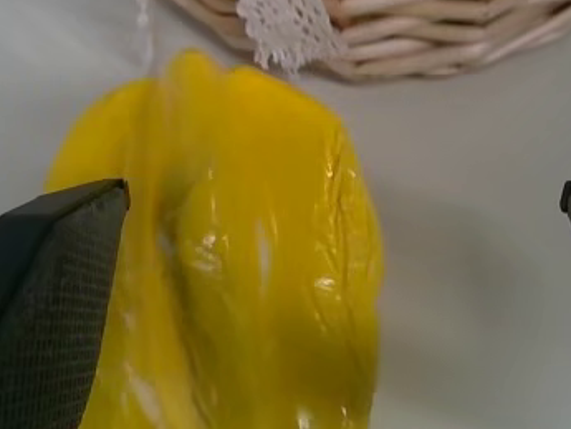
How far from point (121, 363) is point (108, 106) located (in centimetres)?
5.4

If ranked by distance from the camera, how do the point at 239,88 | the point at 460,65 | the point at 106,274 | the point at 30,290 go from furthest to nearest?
the point at 460,65 > the point at 239,88 > the point at 106,274 > the point at 30,290

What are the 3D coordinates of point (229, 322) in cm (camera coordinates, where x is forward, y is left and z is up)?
(11.1, 0.9, -1.8)

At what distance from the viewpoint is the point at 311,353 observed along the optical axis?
114mm

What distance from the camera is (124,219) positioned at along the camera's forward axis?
4.64 inches

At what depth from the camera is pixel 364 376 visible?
0.384 feet

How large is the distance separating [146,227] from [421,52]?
92 millimetres

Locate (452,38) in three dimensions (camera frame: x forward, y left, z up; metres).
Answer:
(0.165, -0.043, 0.045)

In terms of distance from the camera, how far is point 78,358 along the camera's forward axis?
0.085 meters

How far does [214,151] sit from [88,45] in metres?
0.103

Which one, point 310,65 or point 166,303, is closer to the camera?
point 166,303

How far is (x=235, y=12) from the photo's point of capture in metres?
0.165

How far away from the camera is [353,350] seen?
0.383 ft

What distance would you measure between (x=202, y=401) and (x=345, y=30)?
0.317 ft

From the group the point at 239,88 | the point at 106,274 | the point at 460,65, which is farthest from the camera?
the point at 460,65

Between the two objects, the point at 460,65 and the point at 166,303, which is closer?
the point at 166,303

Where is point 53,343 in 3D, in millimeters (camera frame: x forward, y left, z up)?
(75, 26, -15)

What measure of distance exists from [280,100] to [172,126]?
2.1cm

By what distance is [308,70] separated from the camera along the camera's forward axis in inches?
7.21

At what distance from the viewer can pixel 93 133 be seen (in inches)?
5.27

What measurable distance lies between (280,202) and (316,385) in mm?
32

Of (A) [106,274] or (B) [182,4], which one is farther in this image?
(B) [182,4]

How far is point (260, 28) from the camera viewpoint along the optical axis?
165 millimetres
